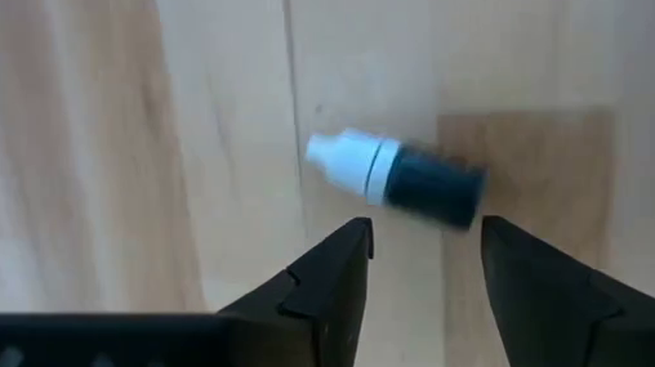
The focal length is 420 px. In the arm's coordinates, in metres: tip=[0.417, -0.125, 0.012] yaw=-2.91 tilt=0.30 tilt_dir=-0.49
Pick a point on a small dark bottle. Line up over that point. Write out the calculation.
Small dark bottle: pixel (408, 179)
Where the gripper would land: (436, 219)
Error right in the picture ≈ -0.005 m
Error up in the picture ≈ 0.015 m
Picture right, in the arm's axes = (cos(yaw), sin(yaw)) = (cos(-2.91), sin(-2.91)) = (-0.973, -0.230)
Picture up, in the arm's axes = (-sin(yaw), cos(yaw)) = (0.230, -0.973)
Move = error right * picture right + error up * picture up = -0.005 * (-0.973, -0.230) + 0.015 * (0.230, -0.973) = (0.008, -0.013) m
Target = tip + move = (0.417, -0.125) + (0.008, -0.013) = (0.425, -0.138) m
Length of the move = sqrt(0.008^2 + (-0.013)^2) = 0.015 m
Already lined up (within 0.02 m)? 0.015 < 0.02, so yes
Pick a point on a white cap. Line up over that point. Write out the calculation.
White cap: pixel (353, 155)
Where the gripper would land: (436, 219)
Error right in the picture ≈ -0.020 m
Error up in the picture ≈ 0.021 m
Picture right, in the arm's axes = (cos(yaw), sin(yaw)) = (cos(-2.91), sin(-2.91)) = (-0.973, -0.230)
Picture up, in the arm's axes = (-sin(yaw), cos(yaw)) = (0.230, -0.973)
Move = error right * picture right + error up * picture up = -0.020 * (-0.973, -0.230) + 0.021 * (0.230, -0.973) = (0.024, -0.016) m
Target = tip + move = (0.417, -0.125) + (0.024, -0.016) = (0.441, -0.141) m
Length of the move = sqrt(0.024^2 + (-0.016)^2) = 0.029 m
Already lined up (within 0.02 m)? 0.029 >= 0.02, so no
